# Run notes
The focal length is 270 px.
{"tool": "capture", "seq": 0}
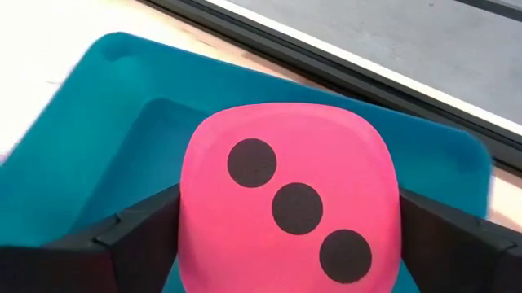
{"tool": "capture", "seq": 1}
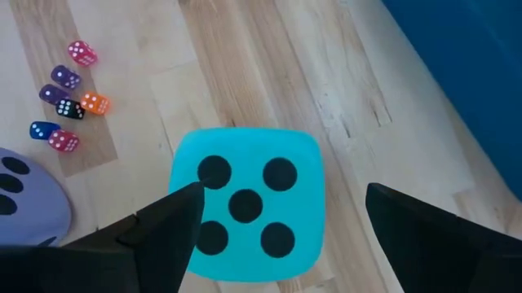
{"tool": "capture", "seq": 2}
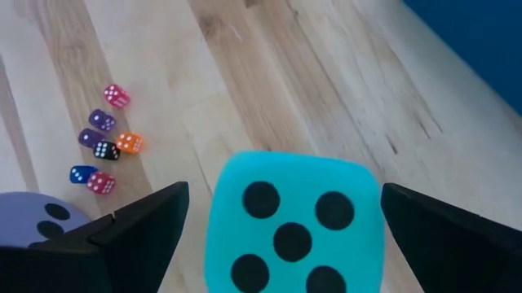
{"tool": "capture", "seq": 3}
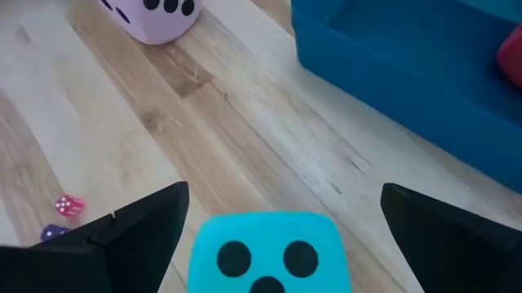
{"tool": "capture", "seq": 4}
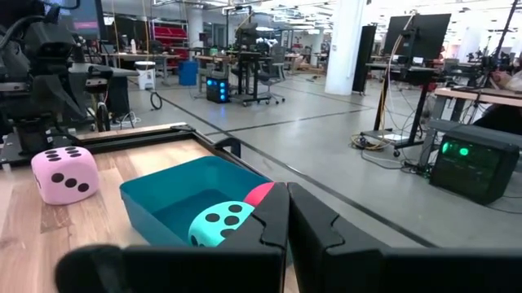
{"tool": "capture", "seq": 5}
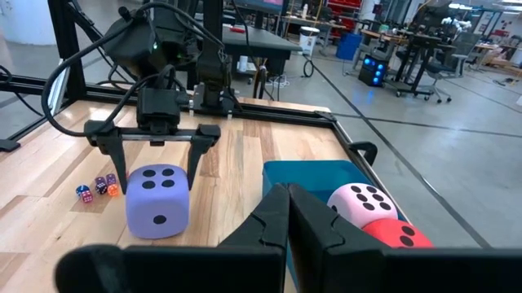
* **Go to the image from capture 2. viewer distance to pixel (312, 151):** 200 mm.
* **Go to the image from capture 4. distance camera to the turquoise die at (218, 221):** 306 mm.
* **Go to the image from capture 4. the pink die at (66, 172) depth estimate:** 436 mm.
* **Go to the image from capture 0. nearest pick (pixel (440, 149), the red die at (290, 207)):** The red die at (290, 207).
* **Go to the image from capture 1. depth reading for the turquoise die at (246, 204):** 130 mm.
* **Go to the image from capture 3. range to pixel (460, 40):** 261 mm.
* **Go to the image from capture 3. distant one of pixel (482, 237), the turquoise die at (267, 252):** The turquoise die at (267, 252).
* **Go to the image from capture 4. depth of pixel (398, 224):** 1902 mm.
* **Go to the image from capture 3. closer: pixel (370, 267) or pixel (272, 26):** Pixel (370, 267).
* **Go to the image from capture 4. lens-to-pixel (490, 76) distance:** 2498 mm.
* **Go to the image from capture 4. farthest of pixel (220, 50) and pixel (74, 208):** Pixel (220, 50).
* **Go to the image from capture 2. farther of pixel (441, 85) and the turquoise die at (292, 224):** Pixel (441, 85).
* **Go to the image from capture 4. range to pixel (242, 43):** 4929 mm.
